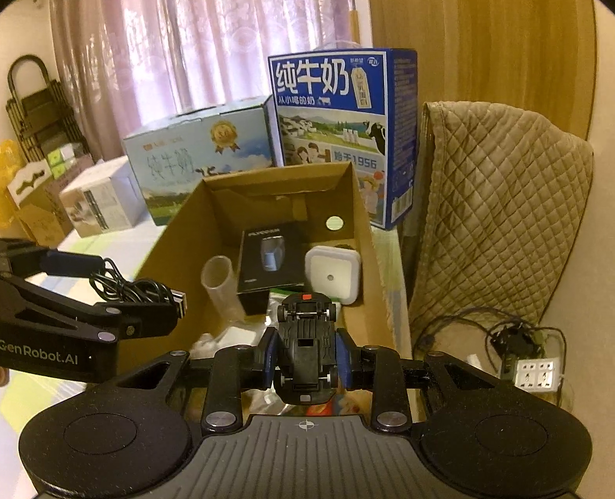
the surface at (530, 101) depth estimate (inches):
15.3
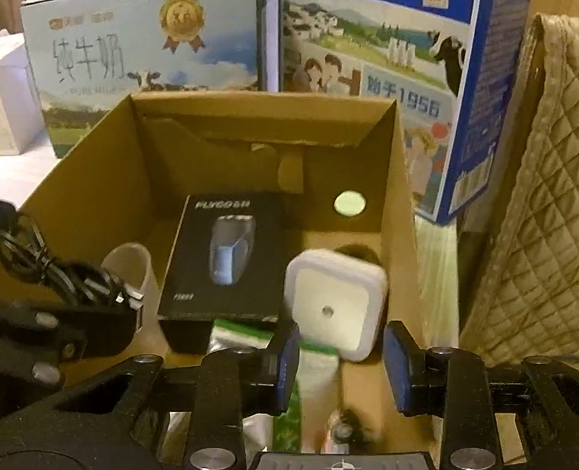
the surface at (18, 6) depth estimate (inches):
54.8
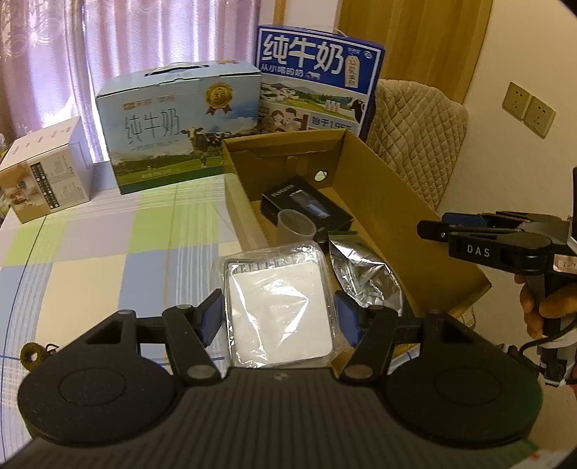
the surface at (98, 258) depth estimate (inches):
13.7
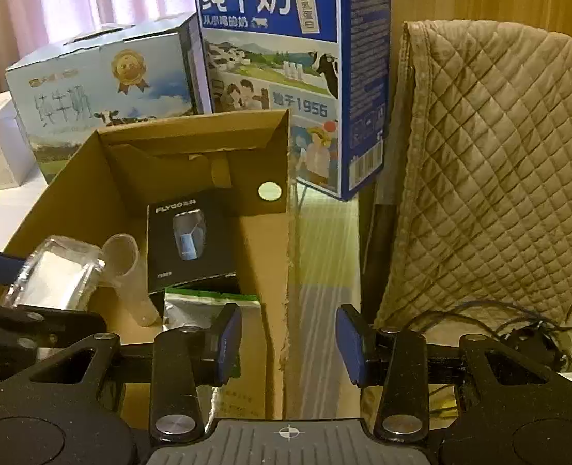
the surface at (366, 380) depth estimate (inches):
3.8
